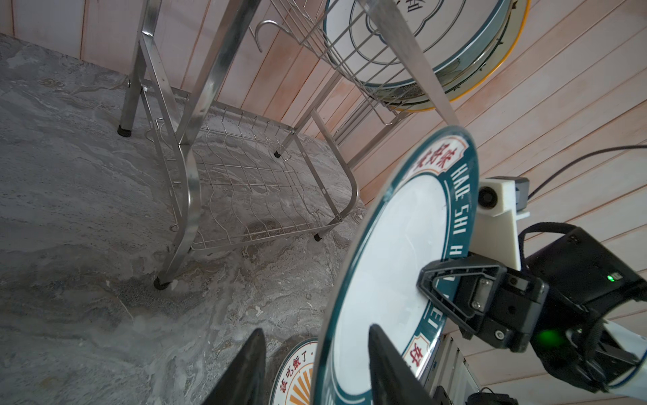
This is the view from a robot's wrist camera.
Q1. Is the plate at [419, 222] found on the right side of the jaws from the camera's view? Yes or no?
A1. yes

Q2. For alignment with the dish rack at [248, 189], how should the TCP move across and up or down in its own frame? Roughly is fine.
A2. 5in left; 3in down

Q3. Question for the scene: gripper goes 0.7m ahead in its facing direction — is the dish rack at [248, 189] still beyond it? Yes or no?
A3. no

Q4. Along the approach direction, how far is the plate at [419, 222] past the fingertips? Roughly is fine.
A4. 3in

